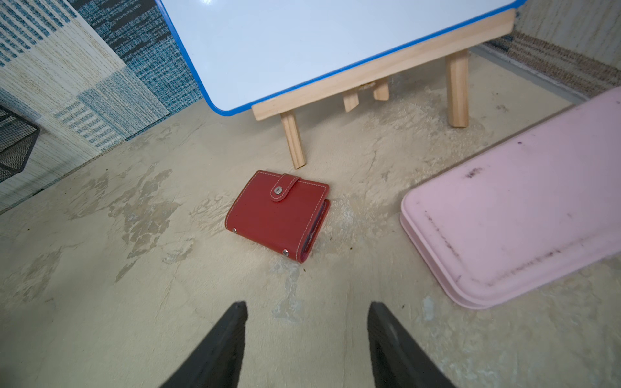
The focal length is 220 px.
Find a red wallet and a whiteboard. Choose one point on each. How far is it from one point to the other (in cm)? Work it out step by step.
Red wallet: pixel (279, 209), depth: about 23.6 cm
Whiteboard: pixel (255, 47), depth: about 20.7 cm
Difference in the image plane: about 14.7 cm
Depth difference = 23.6 - 20.7 = 2.9 cm
Total distance = sqrt(difference in the image plane^2 + depth difference^2) = sqrt(14.7^2 + 2.9^2) = 15.0 cm
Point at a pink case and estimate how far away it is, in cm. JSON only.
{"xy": [516, 219], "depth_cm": 14.8}
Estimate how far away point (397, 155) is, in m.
0.24
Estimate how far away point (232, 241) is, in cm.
25.8
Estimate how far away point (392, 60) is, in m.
0.19
